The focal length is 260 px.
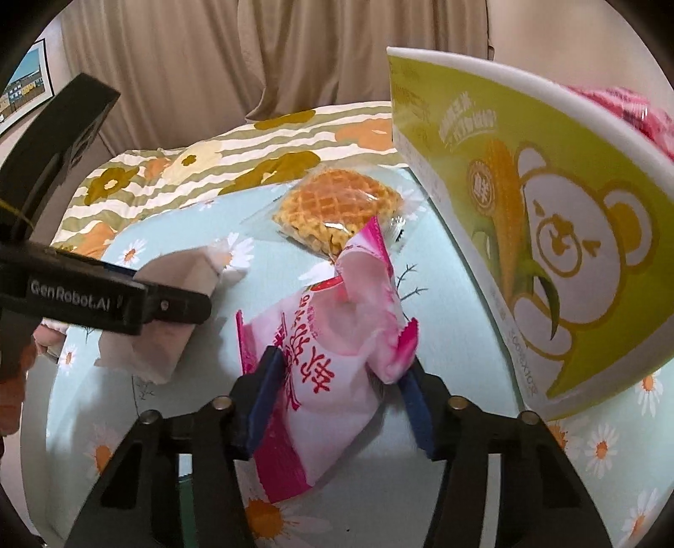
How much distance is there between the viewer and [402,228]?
0.628 feet

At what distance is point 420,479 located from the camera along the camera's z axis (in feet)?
0.313

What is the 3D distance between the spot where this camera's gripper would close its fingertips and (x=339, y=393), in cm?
3.4

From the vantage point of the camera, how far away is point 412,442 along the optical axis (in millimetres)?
108

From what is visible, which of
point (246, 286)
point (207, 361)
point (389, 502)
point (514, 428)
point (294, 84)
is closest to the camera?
point (514, 428)

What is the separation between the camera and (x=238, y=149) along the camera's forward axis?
85.5cm

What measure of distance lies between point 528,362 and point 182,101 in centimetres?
168.4

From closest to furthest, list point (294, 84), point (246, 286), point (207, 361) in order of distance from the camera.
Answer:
point (207, 361), point (246, 286), point (294, 84)

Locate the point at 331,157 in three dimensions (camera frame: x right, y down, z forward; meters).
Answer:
(-0.012, -0.379, 0.697)

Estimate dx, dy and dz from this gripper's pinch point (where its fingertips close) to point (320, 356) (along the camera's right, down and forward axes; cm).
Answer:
(-0.7, -0.8, -2.9)

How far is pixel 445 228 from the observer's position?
18.7 cm

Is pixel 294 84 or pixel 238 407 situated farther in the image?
pixel 294 84

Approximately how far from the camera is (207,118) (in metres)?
1.093

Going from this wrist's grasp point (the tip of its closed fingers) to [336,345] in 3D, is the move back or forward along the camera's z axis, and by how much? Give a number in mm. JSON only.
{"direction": "back", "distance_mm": 28}

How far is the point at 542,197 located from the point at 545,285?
0.118ft

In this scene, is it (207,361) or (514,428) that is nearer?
(514,428)

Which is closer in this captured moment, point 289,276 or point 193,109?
point 289,276

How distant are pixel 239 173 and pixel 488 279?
797 millimetres

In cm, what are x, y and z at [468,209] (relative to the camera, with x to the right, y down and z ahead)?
(8.2, -4.7, 13.9)

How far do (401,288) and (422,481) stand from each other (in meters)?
0.117

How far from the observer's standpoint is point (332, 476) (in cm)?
10.3

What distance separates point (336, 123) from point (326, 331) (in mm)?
1019

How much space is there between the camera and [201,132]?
3.780 feet

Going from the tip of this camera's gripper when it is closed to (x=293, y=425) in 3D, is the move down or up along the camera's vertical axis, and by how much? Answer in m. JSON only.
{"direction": "down", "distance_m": 0.024}

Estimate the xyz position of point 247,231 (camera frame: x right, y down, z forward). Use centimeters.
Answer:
(-7.8, -4.7, 21.4)

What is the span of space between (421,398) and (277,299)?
0.381ft

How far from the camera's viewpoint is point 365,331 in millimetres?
102
